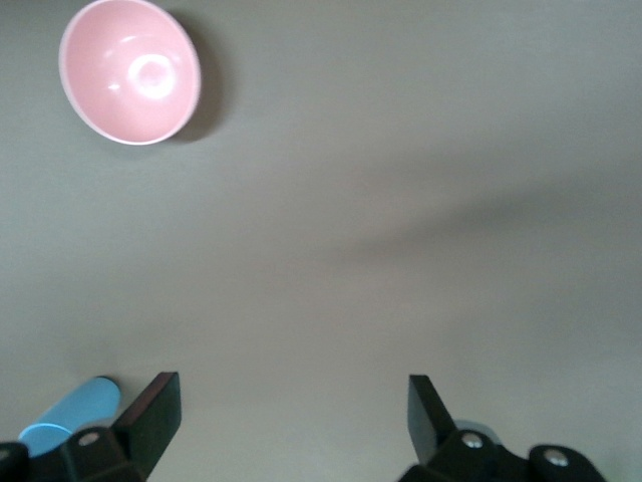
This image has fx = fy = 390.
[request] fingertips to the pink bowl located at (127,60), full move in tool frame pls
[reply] left by 7.8 inches, up by 8.9 inches, forward by 11.0 inches
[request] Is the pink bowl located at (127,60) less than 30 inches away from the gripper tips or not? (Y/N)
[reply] Y
